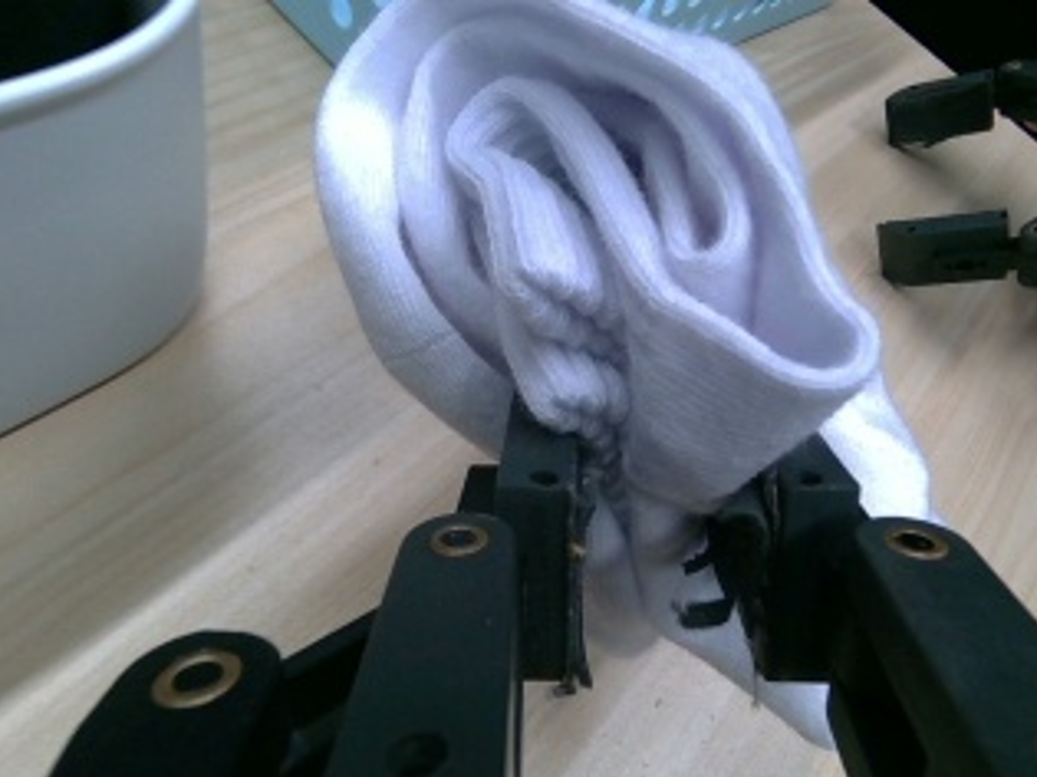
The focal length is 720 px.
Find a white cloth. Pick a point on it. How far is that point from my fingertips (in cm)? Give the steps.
Where the fingertips would meet: pixel (642, 442), depth ≈ 11.4 cm
White cloth: pixel (574, 238), depth ≈ 8.3 cm
Ahead = object depth − fingertip depth = 8.3 − 11.4 = -3.1 cm
Right of the fingertips ≈ -1.0 cm
Down from the fingertips ≈ -2.6 cm
Total distance = √(ahead² + right² + down²) = √((-3.1)² + (-1.0)² + (-2.6)²) = 4.2 cm
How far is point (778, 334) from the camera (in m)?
0.082
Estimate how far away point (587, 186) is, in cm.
8.3
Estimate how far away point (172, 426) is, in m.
0.146
